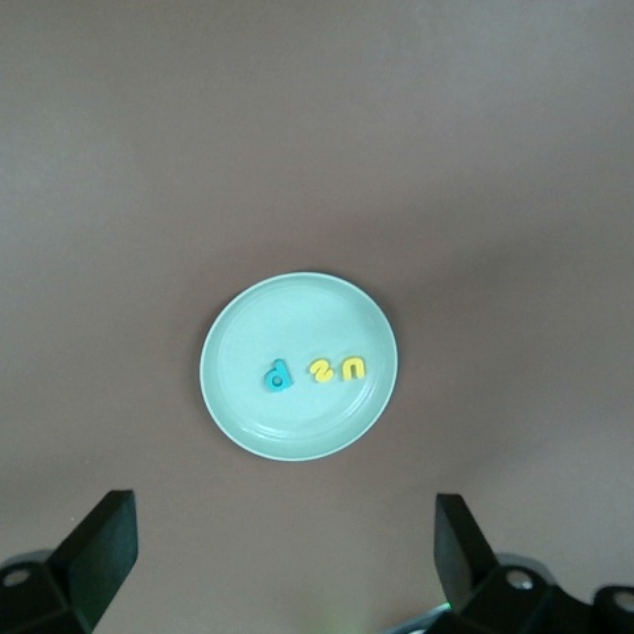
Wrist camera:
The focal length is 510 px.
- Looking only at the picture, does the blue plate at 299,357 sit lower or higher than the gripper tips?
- higher
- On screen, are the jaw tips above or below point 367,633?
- above
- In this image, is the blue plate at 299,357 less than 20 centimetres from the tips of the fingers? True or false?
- false
